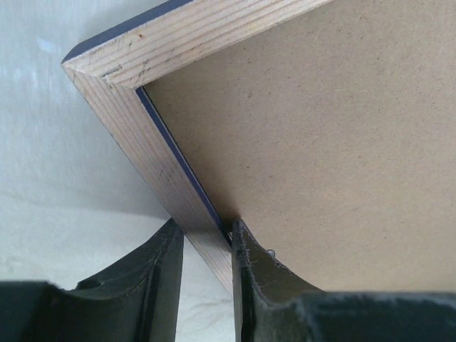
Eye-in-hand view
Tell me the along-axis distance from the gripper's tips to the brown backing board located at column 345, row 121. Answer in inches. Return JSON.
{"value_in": 0.8}

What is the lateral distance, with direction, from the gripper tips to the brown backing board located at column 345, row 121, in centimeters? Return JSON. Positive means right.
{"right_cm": 5.8}

